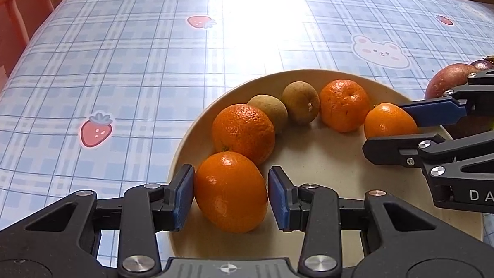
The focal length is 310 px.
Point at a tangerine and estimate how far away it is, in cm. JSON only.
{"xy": [344, 99], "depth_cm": 19.5}
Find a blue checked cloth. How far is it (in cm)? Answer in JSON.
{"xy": [142, 47], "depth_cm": 27.8}
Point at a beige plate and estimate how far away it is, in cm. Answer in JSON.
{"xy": [314, 154], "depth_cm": 19.7}
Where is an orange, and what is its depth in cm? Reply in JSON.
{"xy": [230, 185], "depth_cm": 13.8}
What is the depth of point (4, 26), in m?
0.55
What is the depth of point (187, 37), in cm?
28.9
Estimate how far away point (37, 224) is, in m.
0.07
